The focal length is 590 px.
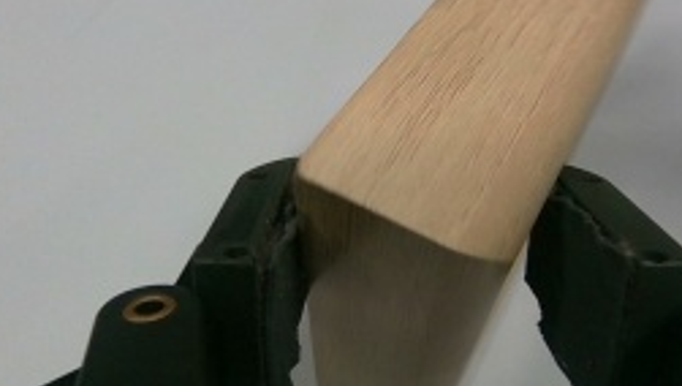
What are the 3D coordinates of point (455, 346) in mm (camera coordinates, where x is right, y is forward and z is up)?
(18, 92, -24)

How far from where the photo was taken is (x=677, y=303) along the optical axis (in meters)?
0.072

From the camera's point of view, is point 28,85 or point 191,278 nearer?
point 191,278

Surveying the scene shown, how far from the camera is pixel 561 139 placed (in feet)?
0.276

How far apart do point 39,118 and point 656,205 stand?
10.40 inches

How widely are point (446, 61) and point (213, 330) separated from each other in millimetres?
52

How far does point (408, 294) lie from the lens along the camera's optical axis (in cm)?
8.4

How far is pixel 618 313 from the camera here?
7.4 cm

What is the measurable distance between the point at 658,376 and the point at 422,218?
3.7 cm

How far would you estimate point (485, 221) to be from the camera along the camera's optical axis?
0.247 ft

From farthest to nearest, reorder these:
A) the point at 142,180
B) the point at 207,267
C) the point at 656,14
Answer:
the point at 656,14 → the point at 142,180 → the point at 207,267

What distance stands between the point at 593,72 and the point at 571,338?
0.041 metres

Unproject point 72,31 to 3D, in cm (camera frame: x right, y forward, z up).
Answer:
(-14.1, 31.3, 8.5)

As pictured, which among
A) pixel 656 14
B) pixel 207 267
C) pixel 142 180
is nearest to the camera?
pixel 207 267

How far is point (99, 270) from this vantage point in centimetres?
21.7

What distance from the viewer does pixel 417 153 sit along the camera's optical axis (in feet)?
0.265

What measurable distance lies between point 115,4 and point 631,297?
0.322 metres

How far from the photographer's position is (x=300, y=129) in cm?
25.2

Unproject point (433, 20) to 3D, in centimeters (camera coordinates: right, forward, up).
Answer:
(1.5, 9.5, 2.8)

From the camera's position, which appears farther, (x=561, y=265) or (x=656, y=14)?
(x=656, y=14)

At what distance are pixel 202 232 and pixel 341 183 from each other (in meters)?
0.155

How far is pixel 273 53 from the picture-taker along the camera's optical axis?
0.941ft

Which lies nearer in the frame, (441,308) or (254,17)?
(441,308)
